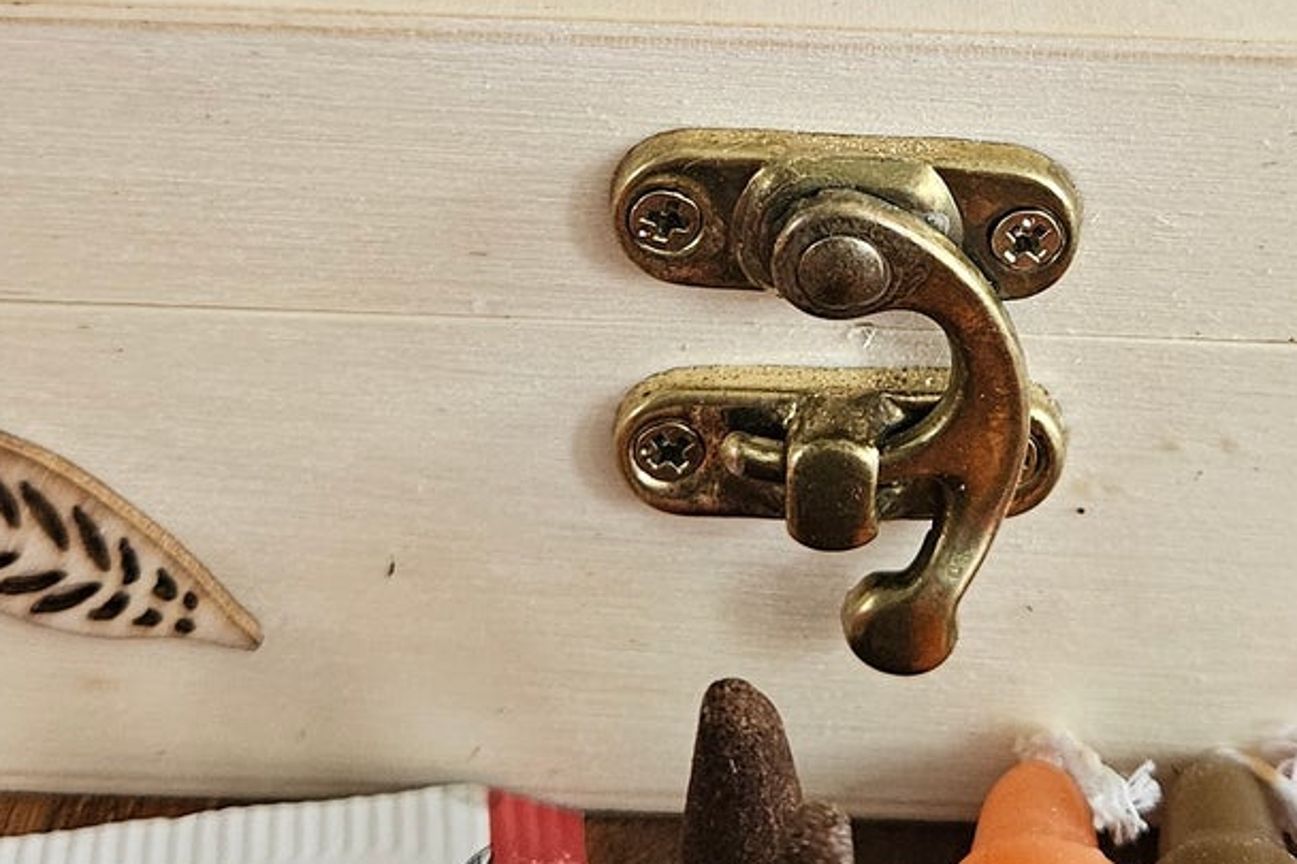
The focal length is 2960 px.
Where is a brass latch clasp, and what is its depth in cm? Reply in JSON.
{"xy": [865, 412], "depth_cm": 18.6}
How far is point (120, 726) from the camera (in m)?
0.20
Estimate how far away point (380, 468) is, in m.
0.19
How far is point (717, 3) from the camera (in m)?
0.18
